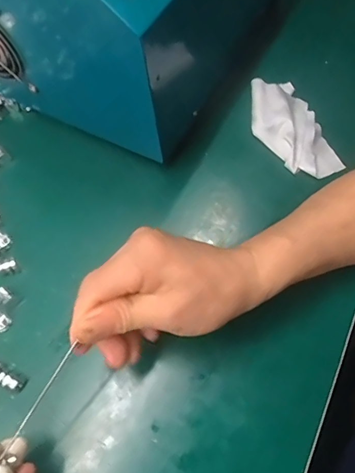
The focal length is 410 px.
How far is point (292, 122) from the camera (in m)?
0.415
